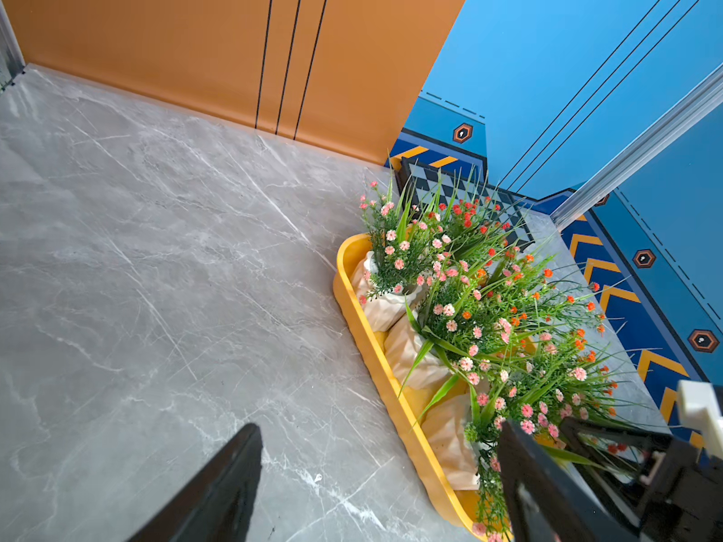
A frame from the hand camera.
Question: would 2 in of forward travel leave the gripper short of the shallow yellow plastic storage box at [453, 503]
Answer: Yes.

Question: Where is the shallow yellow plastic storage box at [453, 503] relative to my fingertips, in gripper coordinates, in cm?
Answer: Shift 7 cm to the right, 23 cm down and 10 cm forward.

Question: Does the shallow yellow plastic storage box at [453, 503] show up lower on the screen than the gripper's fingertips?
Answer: Yes.

